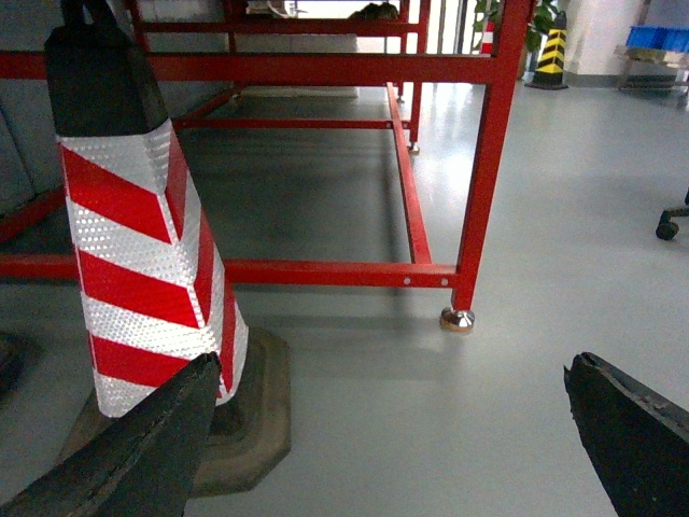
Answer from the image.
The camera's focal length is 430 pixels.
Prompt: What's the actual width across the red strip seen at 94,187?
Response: 54 mm.

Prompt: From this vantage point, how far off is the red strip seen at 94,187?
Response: 514 mm.

